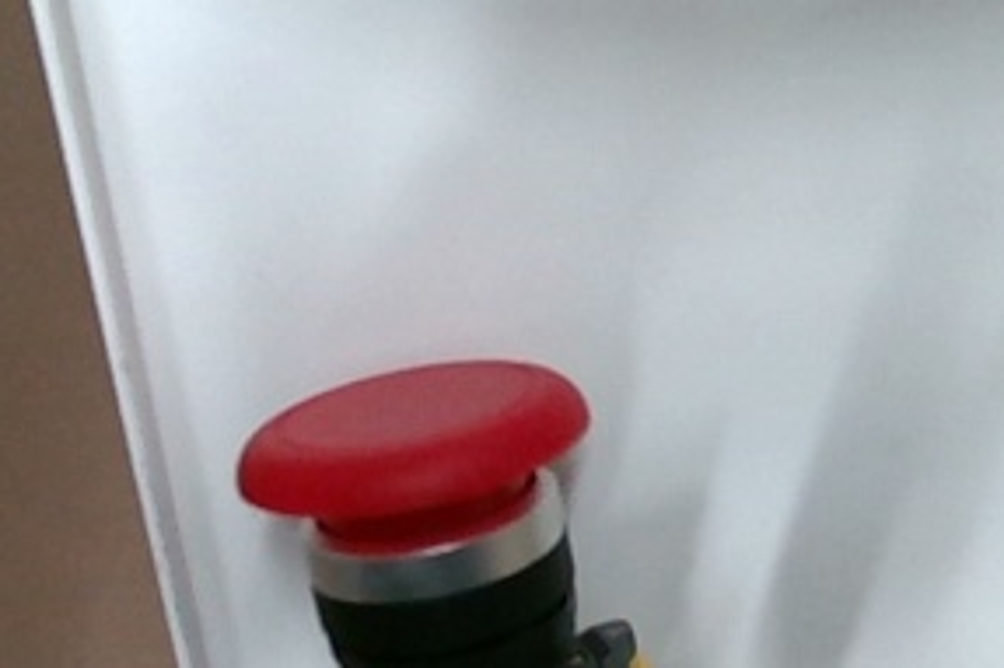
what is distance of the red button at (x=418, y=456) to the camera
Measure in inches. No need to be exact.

It's about 6 in away.

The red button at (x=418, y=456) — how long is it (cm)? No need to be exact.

Looks like 4 cm.

